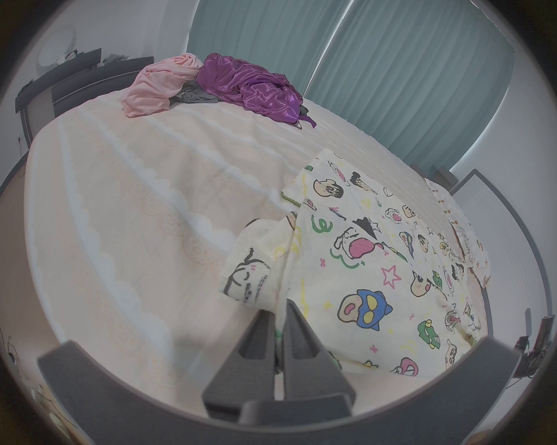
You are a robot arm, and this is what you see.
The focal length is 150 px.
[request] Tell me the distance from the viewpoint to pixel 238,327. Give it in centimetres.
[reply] 7.8
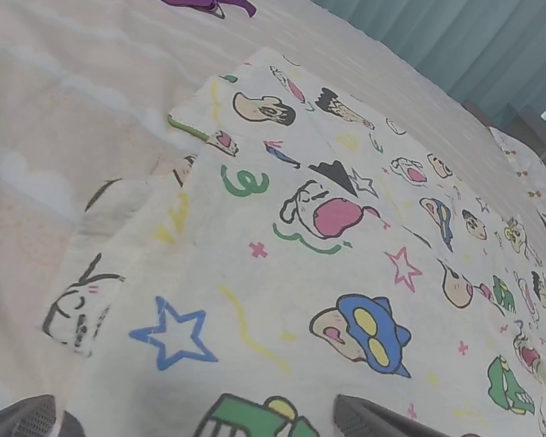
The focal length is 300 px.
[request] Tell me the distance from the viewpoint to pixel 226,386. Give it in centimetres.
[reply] 7.8
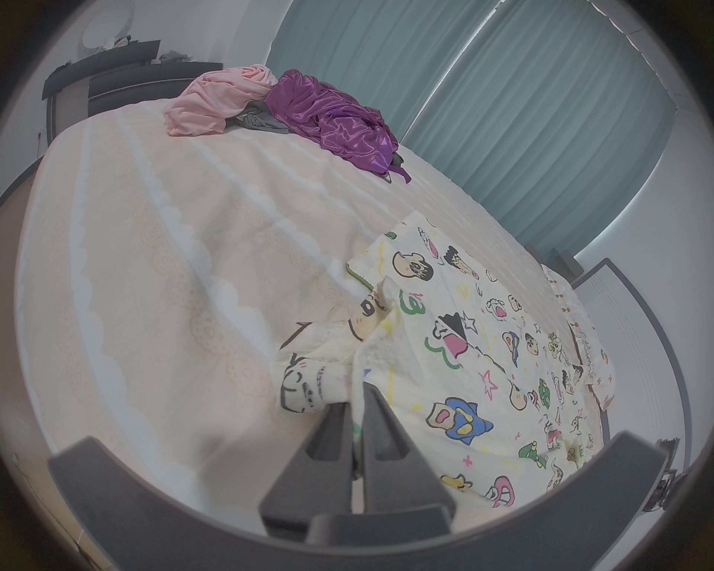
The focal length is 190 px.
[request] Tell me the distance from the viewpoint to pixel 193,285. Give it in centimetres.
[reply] 8.8
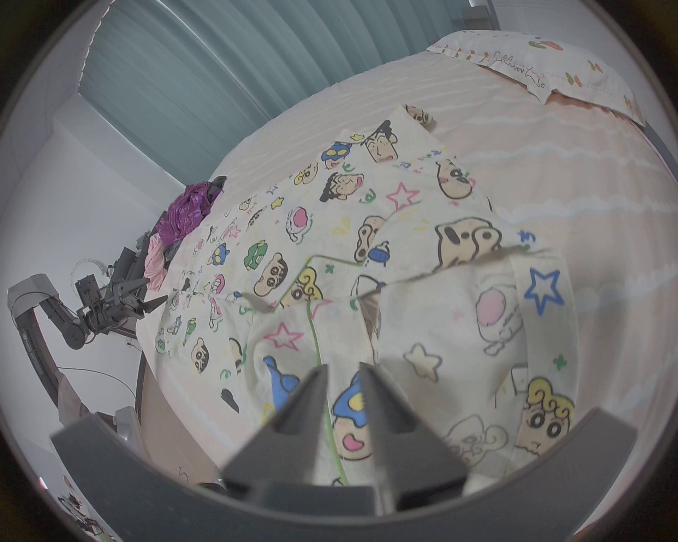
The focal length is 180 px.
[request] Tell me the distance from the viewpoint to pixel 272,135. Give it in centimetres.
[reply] 61.5
